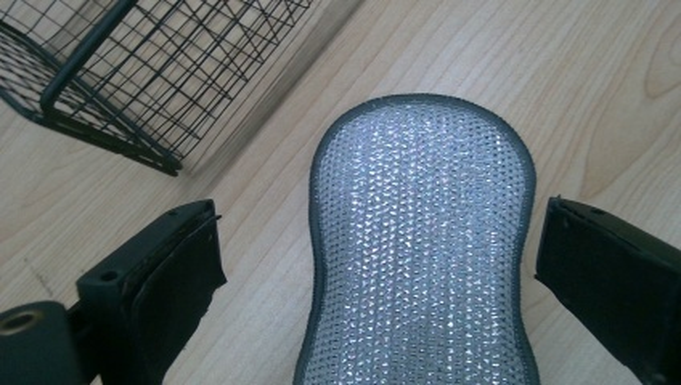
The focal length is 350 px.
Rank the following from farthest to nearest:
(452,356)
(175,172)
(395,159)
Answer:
(175,172), (395,159), (452,356)

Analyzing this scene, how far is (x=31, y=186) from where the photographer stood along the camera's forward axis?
20.4 cm

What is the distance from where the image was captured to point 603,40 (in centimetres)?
17.0

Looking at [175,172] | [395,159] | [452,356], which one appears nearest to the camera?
[452,356]

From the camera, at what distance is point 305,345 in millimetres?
154

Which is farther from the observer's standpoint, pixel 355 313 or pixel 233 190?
pixel 233 190

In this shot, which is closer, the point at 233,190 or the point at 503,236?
the point at 503,236

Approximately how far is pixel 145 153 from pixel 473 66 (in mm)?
162

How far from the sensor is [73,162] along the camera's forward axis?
0.664ft

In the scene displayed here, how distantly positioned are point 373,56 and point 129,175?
150 mm

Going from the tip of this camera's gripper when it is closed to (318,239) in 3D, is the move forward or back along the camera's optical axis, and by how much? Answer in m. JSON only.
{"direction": "forward", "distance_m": 0.046}

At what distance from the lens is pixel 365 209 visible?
155 millimetres

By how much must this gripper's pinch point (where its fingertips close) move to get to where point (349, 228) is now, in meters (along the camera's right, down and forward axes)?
(-0.006, 0.008, 0.042)

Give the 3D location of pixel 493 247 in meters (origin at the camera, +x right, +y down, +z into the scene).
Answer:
(0.063, 0.023, 0.143)

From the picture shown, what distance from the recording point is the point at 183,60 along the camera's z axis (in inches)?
7.85

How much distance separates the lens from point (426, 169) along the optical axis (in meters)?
0.15

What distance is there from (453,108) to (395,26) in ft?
0.20

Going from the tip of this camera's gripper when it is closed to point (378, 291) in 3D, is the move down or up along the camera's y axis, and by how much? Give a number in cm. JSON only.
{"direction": "down", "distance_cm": 3.4}

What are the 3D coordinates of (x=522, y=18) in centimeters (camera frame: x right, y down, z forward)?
(9.3, -8.9, 17.7)

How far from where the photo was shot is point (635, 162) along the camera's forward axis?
158 mm

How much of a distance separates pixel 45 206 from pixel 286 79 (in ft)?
0.52

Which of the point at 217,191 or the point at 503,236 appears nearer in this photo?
the point at 503,236

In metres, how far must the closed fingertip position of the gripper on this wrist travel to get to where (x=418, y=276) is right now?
0.05

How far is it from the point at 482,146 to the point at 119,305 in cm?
14.3

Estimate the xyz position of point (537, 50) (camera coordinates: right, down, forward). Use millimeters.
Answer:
(98, -71, 173)

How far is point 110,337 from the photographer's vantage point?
5.7 cm

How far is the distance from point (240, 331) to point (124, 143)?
0.328ft
